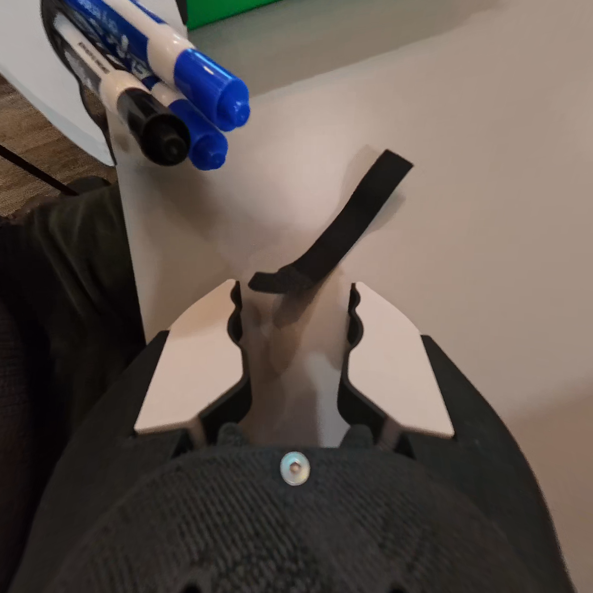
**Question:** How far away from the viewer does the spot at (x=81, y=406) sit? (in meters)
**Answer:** The spot at (x=81, y=406) sits about 0.208 meters away.

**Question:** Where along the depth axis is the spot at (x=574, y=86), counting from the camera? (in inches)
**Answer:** Roughly 6.9 inches from the viewpoint.

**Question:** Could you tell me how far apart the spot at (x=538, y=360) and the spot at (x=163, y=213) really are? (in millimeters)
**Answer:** 259 millimeters

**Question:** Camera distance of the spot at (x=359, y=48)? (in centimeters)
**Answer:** 19.9 centimeters from the camera.

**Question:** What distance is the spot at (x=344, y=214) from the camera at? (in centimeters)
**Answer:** The depth is 16.9 centimeters.

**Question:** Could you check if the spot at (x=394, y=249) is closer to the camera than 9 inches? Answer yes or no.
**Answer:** Yes

